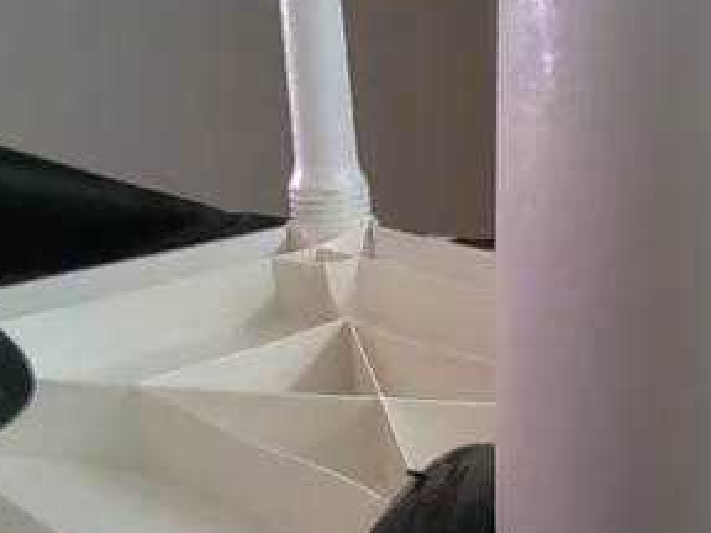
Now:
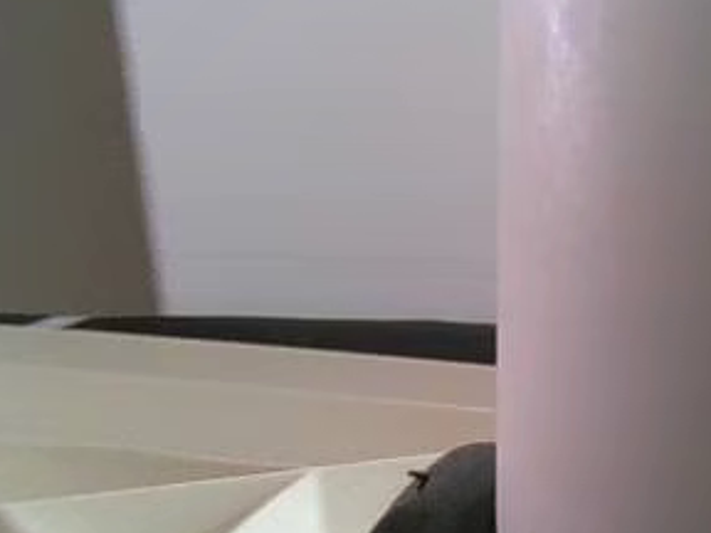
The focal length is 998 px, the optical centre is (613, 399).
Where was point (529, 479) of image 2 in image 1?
on the gripper
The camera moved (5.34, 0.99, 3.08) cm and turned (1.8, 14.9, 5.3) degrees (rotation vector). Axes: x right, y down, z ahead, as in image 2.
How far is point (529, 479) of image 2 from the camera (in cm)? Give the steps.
Match in image 1: it moves with the camera, so can't triangulate
Estimated depth ≈ 6.6 cm
